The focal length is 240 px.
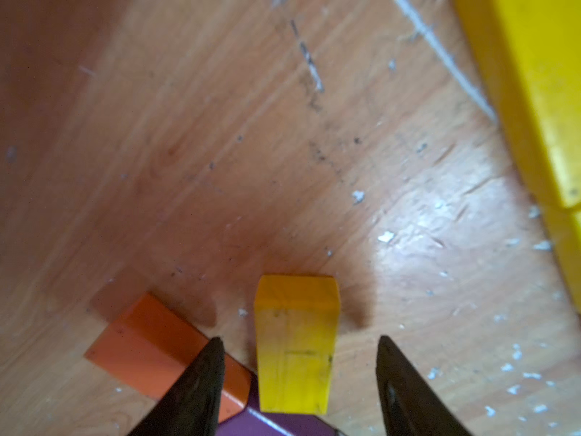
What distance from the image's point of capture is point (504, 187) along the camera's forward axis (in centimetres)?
7.5

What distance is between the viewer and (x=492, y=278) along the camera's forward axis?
0.09m

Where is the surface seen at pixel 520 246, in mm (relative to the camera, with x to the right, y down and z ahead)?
(81, 10, 83)

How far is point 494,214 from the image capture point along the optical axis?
7.9 centimetres

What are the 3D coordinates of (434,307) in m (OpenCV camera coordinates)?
(0.058, 0.033, 0.097)

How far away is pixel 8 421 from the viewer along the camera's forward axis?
144 mm

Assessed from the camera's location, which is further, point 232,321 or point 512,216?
point 232,321

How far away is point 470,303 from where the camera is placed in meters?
0.10

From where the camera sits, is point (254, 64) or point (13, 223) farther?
point (13, 223)

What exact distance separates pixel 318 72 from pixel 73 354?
0.15 metres

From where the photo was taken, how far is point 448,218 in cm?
8.0

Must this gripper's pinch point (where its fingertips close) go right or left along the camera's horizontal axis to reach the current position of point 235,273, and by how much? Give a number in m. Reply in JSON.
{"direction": "left", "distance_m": 0.025}

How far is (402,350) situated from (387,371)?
0.03 m

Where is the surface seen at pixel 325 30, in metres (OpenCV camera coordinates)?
(0.009, -0.045, 0.061)

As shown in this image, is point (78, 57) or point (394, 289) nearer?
point (78, 57)

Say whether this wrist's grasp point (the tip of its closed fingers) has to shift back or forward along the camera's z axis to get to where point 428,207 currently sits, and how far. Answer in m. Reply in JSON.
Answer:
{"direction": "back", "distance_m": 0.017}

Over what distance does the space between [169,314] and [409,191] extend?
3.92 inches

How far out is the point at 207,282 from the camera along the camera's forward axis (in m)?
0.10

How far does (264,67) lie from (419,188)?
0.06m

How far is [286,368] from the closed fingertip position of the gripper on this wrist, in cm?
0.8

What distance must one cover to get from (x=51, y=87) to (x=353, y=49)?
0.09 metres

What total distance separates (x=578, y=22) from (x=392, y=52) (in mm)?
37

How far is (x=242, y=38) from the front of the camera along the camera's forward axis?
63mm

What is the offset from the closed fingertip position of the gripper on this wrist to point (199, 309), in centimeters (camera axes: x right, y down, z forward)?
(-4.1, -1.3, 0.6)

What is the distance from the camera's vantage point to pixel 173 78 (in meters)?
0.07
